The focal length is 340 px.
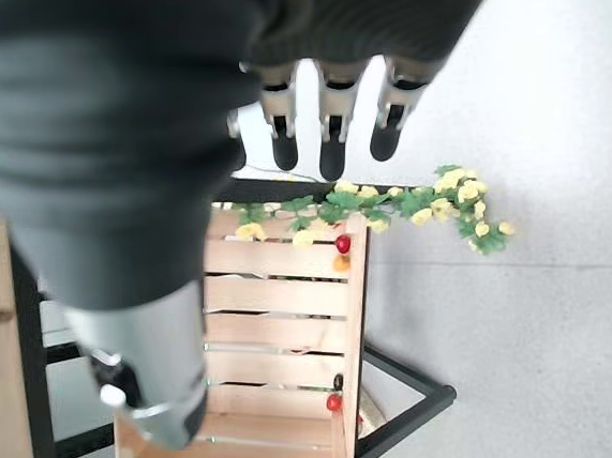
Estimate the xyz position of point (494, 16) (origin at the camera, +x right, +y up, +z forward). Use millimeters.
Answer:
(367, 415, 701)

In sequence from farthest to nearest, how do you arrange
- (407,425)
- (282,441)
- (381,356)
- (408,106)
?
(381,356)
(407,425)
(282,441)
(408,106)

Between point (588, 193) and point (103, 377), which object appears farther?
point (588, 193)

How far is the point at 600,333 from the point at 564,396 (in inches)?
5.24

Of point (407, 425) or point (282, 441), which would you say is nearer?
point (282, 441)

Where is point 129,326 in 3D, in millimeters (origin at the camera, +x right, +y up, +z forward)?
(-37, -21, 68)

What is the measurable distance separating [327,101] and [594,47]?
26.57 inches

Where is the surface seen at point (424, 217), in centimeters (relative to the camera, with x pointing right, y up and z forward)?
(16.9, 1.5, 49.4)

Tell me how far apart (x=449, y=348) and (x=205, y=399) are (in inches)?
31.32

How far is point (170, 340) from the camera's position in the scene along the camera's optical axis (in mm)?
74

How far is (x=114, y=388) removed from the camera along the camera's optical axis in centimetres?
7.5

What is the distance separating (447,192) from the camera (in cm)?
58.3

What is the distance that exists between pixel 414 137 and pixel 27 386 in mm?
827

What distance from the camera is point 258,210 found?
40.2cm

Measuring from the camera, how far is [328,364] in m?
0.61

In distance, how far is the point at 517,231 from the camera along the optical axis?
66.6 centimetres

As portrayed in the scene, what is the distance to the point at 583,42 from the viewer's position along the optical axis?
593mm

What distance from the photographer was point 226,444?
55.9cm

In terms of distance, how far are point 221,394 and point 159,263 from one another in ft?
2.17

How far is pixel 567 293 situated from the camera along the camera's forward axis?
605 mm

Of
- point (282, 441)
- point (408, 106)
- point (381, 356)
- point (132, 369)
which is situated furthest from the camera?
point (381, 356)

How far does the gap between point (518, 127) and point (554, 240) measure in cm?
21.8
